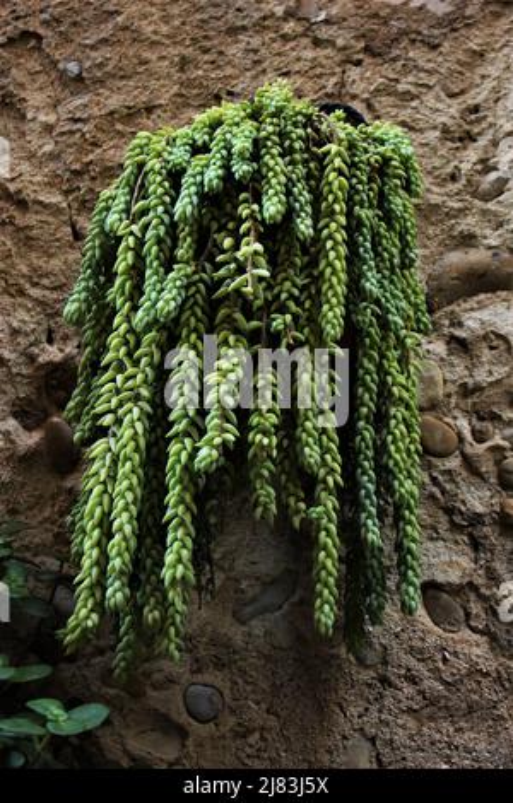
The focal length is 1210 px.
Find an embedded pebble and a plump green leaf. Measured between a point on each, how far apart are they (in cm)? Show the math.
Embedded pebble: at (60, 445), depth ~ 122.4 cm
Plump green leaf: at (81, 720), depth ~ 98.9 cm
Difference across the image ~ 22.3 cm
Depth difference = 122.4 - 98.9 = 23.5 cm
Distance = sqrt(difference across the image**2 + depth difference**2) = sqrt(22.3**2 + 23.5**2) = 32.4 cm
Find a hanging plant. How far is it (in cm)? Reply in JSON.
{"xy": [248, 282], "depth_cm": 98.7}
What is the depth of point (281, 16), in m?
1.347
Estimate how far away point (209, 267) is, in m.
1.010
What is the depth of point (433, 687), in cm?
110.1
